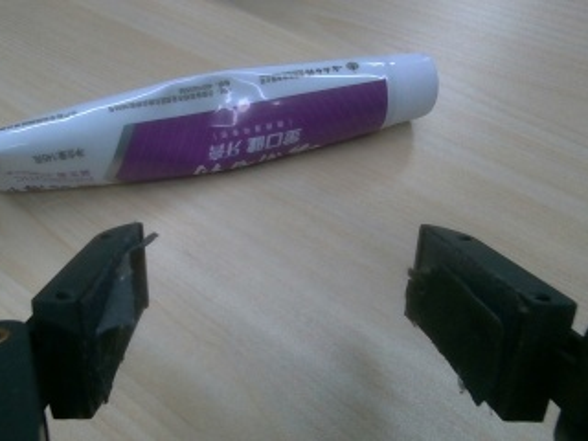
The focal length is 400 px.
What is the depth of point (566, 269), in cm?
14.2
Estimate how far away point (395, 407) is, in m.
0.12
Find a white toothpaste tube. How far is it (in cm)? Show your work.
Pixel: (208, 124)
Endpoints: (160, 85), (176, 178)
Size in the image = sqrt((176 - 160)^2 + (178 - 85)^2) = 94 px
Physical size: about 3.5 cm
Depth = focal length * physical size / size in the image = 400 * 3.5 / 94 = 14.9 cm
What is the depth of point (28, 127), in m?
0.13
